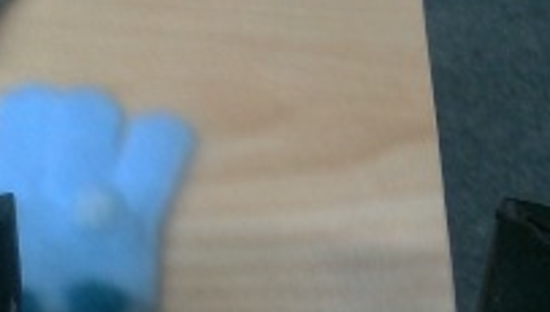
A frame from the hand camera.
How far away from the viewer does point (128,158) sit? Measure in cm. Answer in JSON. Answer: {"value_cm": 15.1}
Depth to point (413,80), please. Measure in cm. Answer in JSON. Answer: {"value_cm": 18.7}
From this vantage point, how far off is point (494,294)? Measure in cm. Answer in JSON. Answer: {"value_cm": 9.5}
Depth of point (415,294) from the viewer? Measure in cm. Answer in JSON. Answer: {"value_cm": 14.3}
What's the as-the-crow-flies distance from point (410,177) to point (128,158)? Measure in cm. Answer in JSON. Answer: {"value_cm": 7.5}
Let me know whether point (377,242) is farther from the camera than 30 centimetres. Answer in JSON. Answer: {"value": false}
